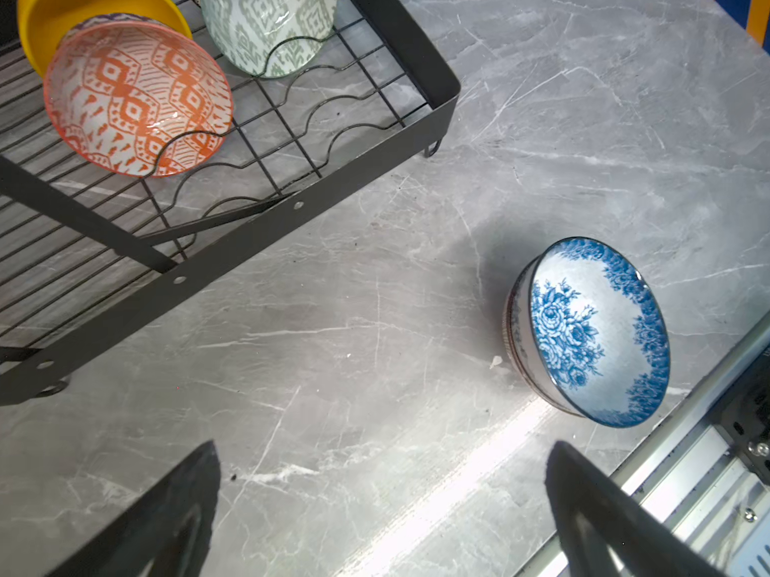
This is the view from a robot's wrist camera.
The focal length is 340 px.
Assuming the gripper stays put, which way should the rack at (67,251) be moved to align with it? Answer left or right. Right
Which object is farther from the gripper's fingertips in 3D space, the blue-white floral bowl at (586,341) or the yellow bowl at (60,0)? The yellow bowl
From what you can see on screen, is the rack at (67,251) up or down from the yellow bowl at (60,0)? Down
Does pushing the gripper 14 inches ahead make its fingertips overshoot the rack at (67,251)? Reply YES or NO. YES
